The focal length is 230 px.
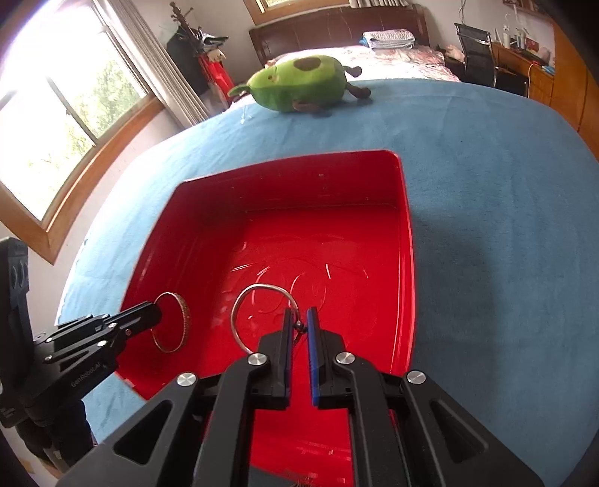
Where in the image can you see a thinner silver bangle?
(239, 311)

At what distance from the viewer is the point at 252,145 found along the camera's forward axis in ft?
1.18

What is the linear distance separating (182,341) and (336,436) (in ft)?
0.58

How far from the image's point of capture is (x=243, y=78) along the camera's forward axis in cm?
198.2

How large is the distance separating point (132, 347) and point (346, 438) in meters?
0.22

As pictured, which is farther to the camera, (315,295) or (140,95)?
(140,95)

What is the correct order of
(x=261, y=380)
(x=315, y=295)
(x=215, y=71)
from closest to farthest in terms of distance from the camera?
(x=261, y=380) < (x=315, y=295) < (x=215, y=71)

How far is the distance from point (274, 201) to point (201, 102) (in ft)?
6.77

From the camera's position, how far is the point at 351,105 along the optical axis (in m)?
0.34

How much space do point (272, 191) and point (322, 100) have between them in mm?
235

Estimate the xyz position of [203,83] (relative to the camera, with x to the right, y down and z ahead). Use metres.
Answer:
(-0.906, -1.640, 1.599)

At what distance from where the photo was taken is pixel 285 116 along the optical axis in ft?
1.25

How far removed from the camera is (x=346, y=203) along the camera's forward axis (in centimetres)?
22.4

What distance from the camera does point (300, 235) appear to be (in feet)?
0.77

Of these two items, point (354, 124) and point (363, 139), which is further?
point (354, 124)

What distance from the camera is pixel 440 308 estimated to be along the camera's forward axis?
15.5 cm

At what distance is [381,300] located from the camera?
17.6cm

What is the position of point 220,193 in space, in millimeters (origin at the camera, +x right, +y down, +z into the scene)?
(-91, -73, 250)
